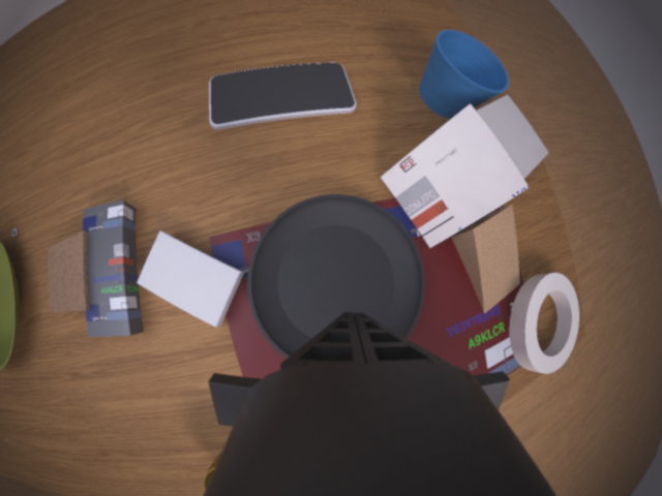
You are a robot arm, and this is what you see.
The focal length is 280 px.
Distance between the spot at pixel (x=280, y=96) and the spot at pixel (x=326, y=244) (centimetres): 15 cm
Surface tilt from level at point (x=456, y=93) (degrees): 80°
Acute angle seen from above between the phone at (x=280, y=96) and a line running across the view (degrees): 12°
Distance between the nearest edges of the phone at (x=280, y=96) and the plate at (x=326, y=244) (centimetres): 9 cm
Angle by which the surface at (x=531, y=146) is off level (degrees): 0°
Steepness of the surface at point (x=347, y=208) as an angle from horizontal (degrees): 34°
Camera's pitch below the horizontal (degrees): 77°
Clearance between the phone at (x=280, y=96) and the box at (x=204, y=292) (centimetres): 11 cm
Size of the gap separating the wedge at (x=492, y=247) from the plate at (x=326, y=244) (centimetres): 5 cm
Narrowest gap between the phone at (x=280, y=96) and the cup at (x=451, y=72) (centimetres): 8 cm
